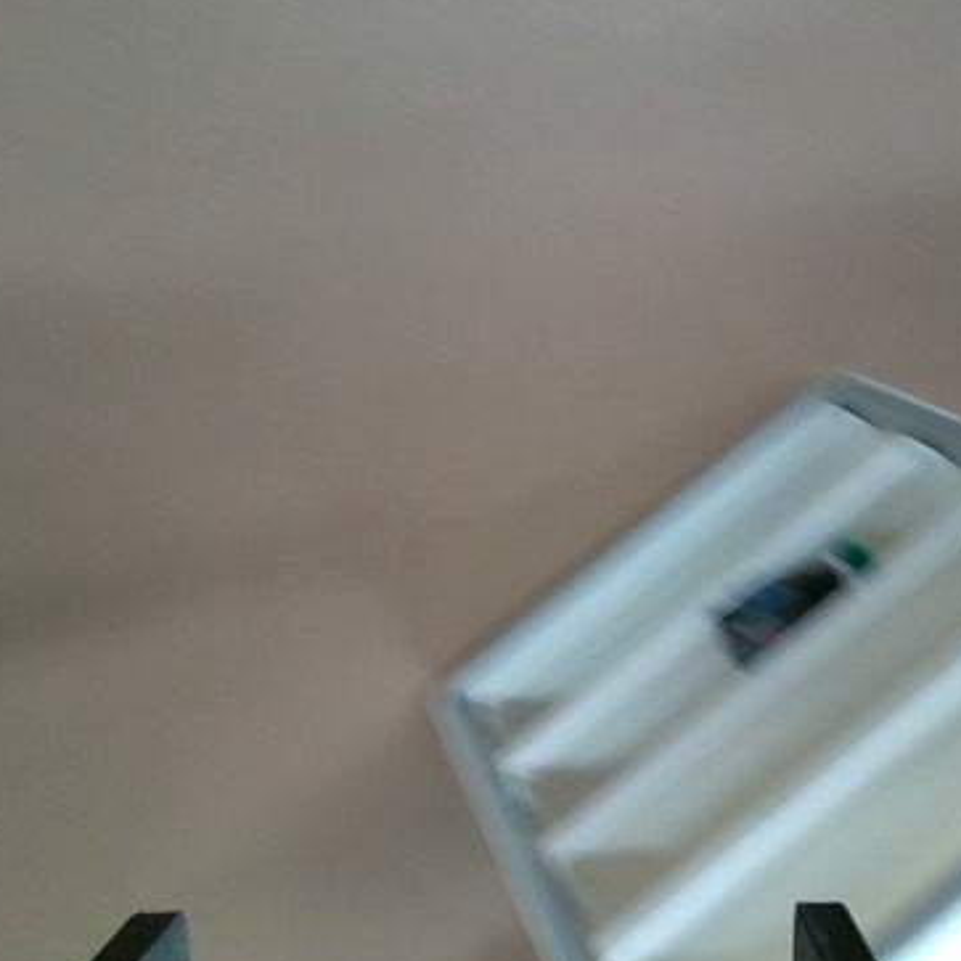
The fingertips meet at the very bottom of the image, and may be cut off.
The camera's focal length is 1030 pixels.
The distance separating the small bottle near (790, 604) from the fingertips is 33 centimeters.
The approach-axis offset between the TCP and the drawer near (623, 610) is 39 centimeters.
The left/right displacement of the drawer near (623, 610) relative to the tool tip is 4 centimeters right.
